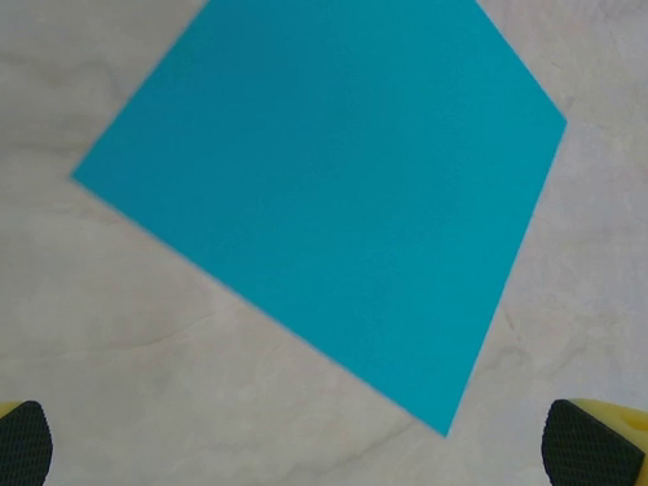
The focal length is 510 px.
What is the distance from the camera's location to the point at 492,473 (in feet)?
0.820

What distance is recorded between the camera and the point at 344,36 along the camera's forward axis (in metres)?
0.206

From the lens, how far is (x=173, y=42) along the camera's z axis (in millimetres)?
165

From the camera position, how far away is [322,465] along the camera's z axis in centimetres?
19.5

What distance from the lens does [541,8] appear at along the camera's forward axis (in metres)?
0.284

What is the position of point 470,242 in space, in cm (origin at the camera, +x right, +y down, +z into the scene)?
(6.9, 0.0, 24.5)

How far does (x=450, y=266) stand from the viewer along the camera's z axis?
0.237 meters

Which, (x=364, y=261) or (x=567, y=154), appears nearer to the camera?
(x=364, y=261)

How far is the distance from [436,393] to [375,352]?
41 mm

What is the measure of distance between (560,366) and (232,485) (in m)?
0.196

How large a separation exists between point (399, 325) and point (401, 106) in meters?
0.094

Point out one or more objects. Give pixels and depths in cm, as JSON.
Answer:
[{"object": "sheet", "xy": [330, 154], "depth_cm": 20.1}]

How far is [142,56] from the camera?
0.159m

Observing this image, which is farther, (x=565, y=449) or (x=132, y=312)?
(x=132, y=312)

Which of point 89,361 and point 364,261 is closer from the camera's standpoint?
point 89,361

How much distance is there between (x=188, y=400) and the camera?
165 mm

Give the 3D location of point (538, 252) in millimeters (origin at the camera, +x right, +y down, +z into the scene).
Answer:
(113, 5, 276)

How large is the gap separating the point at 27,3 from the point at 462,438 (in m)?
0.240
